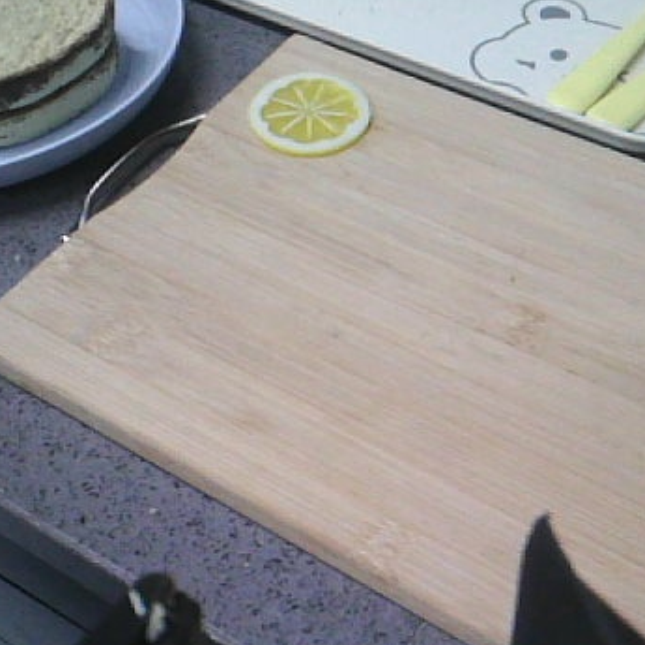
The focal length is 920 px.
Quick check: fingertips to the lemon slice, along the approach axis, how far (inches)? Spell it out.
Fourteen inches.
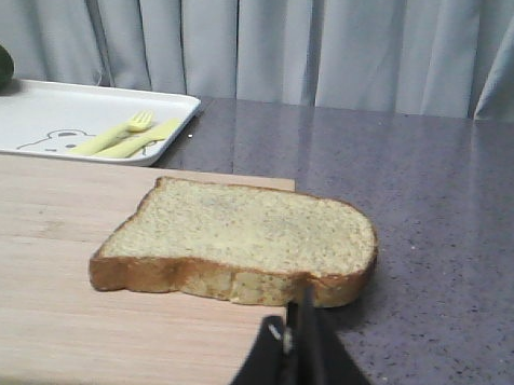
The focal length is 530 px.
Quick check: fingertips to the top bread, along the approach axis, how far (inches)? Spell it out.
Six inches.
